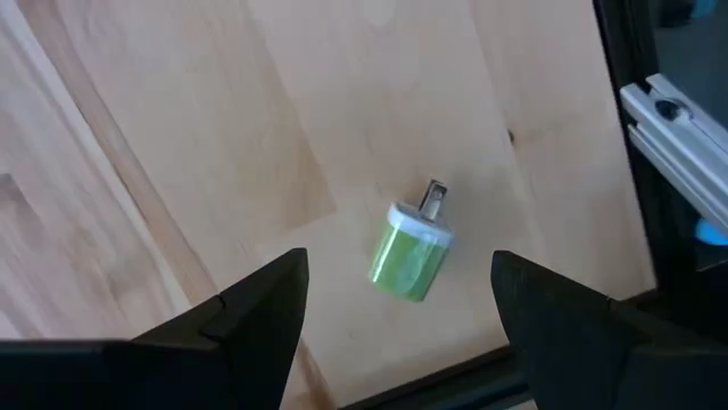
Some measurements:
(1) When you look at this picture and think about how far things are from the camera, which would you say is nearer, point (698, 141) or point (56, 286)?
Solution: I'd say point (698, 141).
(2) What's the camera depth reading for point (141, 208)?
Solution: I'd say 173 mm.
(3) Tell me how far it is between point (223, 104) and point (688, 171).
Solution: Just about 200 mm.
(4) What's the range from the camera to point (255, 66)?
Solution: Point (255, 66) sits about 162 mm away.
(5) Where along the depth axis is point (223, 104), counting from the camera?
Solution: It's 165 mm away.
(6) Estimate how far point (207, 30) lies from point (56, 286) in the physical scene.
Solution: About 144 mm.
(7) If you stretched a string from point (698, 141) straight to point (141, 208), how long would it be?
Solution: Straight line: 247 mm.
